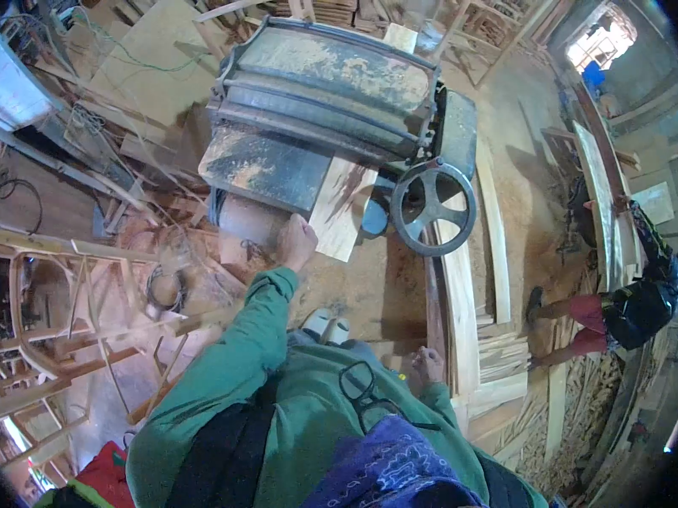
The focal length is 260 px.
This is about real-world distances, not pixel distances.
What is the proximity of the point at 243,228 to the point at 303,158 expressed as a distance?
0.478m

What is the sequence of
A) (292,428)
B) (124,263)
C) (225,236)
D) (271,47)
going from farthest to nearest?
(225,236)
(124,263)
(271,47)
(292,428)

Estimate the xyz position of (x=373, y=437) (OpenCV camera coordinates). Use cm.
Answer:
(2.7, 13.7, 15.9)

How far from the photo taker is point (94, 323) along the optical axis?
0.634m

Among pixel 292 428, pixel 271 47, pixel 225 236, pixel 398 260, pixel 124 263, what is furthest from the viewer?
pixel 398 260

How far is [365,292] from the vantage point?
1.388 meters

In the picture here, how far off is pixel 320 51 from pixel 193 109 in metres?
0.835

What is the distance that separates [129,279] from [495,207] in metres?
2.132

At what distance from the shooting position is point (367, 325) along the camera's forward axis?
1368 millimetres

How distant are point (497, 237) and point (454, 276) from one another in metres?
0.629

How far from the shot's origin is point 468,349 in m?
1.020

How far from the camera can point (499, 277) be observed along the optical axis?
1399 mm

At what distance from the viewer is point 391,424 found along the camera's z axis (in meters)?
0.173

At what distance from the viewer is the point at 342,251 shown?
2.057ft

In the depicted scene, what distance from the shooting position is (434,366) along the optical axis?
592mm

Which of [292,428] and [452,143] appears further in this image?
[452,143]

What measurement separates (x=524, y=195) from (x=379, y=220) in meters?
1.472

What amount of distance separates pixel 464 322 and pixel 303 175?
93.0cm

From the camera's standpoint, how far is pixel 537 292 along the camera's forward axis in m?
1.490

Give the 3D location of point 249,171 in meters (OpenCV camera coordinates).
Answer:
(-0.234, -0.215, 0.631)

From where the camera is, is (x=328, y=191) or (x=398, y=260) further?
(x=398, y=260)

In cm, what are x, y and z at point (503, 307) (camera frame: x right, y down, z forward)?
(104.3, 34.6, 139.2)

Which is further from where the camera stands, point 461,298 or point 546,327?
point 546,327
